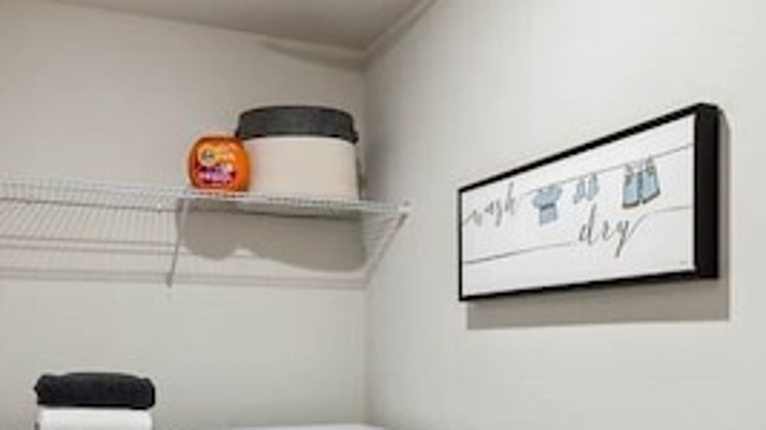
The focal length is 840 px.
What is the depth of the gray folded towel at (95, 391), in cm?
220.8
